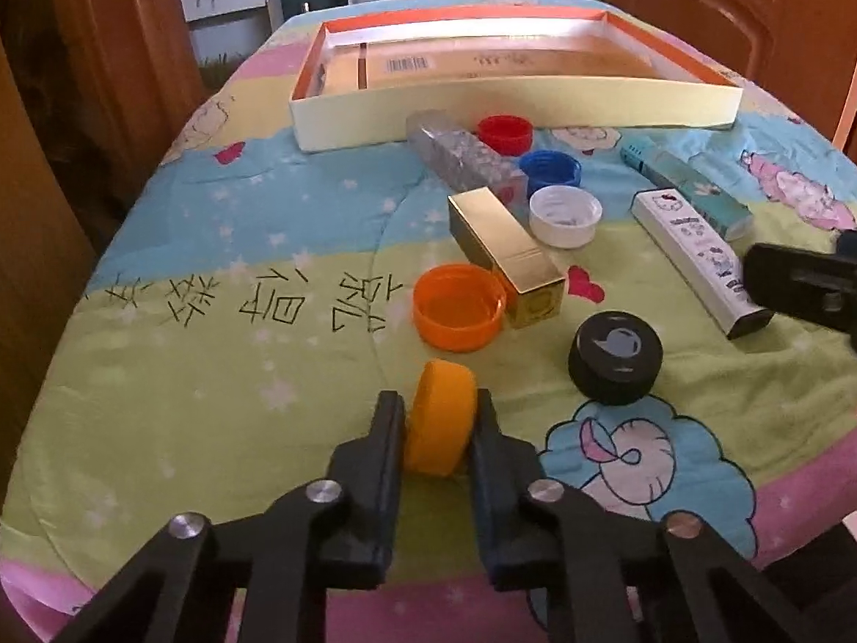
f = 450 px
Prompt: Planning a pinch grasp on the yellow-orange cap located at (442, 415): how wide is it, in cm? Answer in JSON.
Response: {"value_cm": 1.5}

Prompt: Which has the larger distance to the camera, the yellow-orange cap located at (442, 415) or the tablecloth located at (207, 348)? Answer in JSON.
Response: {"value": "tablecloth"}

Prompt: Looking at this photo, what's the depth of the black round lid located at (615, 357), in cm? Answer in JSON.
Response: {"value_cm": 12.7}

Prompt: From the camera's point of view, is the gold box located at (508, 256) or the shallow cardboard tray located at (539, 99) farther away? Answer in JSON.
Response: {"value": "shallow cardboard tray"}

